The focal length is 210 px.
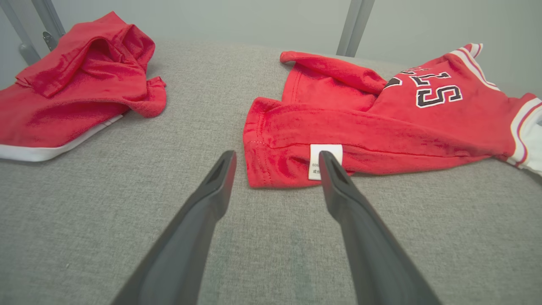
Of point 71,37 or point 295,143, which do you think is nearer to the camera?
point 295,143

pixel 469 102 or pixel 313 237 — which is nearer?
pixel 313 237

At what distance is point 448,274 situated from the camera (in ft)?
0.447

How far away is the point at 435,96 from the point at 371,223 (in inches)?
9.82

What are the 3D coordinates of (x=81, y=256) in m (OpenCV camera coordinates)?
(-0.121, 0.072, 0.125)

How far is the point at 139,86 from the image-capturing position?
0.212m

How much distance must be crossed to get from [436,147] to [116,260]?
0.271 m

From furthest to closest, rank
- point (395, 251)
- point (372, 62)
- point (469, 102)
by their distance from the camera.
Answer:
point (372, 62) → point (469, 102) → point (395, 251)

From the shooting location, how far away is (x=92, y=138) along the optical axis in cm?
18.5

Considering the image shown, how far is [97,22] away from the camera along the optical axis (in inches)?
10.15

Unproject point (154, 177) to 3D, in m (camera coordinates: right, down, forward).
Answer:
(-0.093, 0.026, 0.164)

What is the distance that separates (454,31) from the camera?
621 mm

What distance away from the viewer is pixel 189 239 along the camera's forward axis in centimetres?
6.5

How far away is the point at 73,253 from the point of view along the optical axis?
0.126m

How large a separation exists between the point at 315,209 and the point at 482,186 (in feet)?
0.544

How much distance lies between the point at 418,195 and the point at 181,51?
0.378 metres

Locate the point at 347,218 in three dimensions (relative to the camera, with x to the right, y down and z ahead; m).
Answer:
(0.027, 0.026, 0.073)

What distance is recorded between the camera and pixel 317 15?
0.626 metres

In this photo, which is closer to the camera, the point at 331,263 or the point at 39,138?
the point at 331,263

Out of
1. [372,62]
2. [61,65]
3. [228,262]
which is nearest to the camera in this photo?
[228,262]

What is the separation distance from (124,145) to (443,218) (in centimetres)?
27.7

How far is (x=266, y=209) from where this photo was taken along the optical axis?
0.509ft

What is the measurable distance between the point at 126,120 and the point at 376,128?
0.241 m
